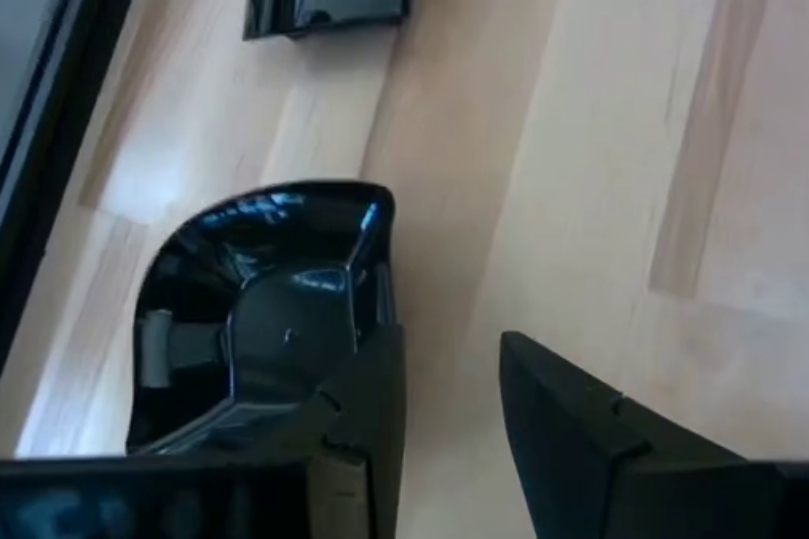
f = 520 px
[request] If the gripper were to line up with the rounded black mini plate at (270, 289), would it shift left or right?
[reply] Left
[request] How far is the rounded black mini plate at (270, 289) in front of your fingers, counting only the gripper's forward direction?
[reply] 54 millimeters
